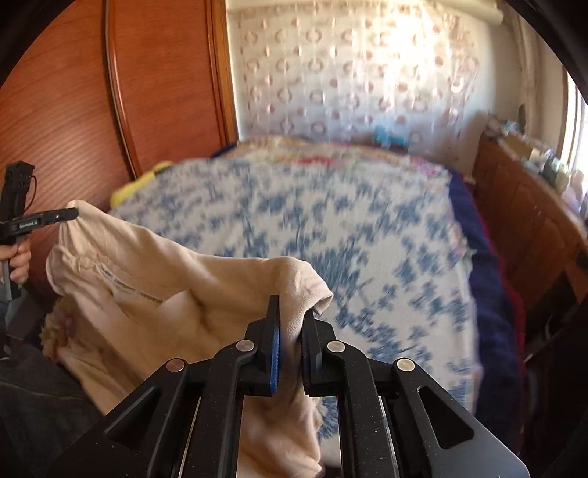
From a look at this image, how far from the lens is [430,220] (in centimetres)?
32.4

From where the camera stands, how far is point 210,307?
13.4 cm

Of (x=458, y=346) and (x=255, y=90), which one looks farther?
(x=255, y=90)

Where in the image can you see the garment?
(154, 287)

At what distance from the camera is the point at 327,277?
0.254 m

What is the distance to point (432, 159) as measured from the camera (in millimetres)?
1660

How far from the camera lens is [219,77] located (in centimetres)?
109.8

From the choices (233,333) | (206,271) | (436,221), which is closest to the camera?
(233,333)

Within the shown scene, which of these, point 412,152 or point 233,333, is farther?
point 412,152

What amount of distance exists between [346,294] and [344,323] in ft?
0.119

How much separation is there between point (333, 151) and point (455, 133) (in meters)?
1.275

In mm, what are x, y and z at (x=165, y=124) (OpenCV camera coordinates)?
(-610, -595, 898)

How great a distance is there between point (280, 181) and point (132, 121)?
0.838 m

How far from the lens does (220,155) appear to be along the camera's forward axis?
128.3 cm

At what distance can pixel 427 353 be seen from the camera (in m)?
0.170

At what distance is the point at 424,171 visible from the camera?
1.092 metres

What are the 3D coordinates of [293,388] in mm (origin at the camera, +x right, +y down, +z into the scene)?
(3, 62, 83)

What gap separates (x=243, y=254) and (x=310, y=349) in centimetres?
22.8
